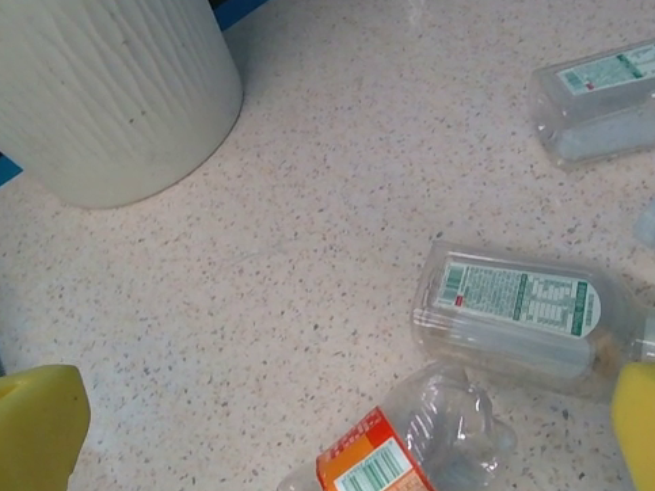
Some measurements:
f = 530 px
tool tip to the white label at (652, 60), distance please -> 0.335 meters from the fingertips.
